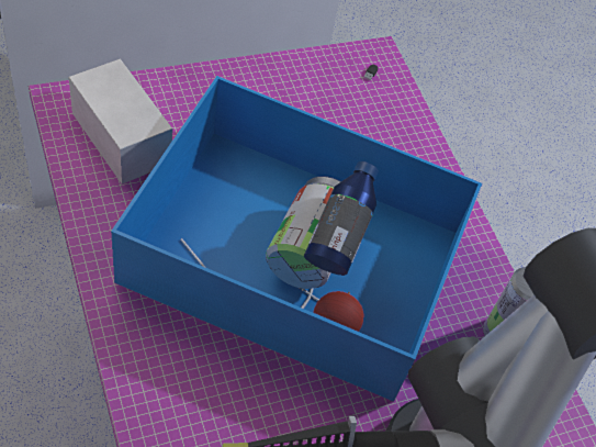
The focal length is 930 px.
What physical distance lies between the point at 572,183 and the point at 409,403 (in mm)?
1289

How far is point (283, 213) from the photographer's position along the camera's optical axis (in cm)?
134.7

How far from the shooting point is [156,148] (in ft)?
4.356

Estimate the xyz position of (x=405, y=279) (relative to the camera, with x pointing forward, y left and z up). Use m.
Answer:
(1.307, -0.151, -0.079)

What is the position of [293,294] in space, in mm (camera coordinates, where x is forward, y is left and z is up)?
(1269, 6, -97)

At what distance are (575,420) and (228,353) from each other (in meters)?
0.467

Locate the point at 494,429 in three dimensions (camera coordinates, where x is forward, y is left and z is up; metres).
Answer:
(0.938, -0.200, -0.210)

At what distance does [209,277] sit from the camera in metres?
1.144

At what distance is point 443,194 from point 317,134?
0.650 feet

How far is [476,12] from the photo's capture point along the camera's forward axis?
102.76 inches

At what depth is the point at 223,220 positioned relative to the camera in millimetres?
1327

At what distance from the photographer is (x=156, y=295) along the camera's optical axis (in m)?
1.231

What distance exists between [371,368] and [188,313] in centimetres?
25.6

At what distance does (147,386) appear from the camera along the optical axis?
116.9 centimetres

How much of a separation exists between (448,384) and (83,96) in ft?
2.186

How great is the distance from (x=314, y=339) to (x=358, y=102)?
48.4 centimetres

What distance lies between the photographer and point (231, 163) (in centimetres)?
138.8

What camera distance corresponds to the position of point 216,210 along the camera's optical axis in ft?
4.381
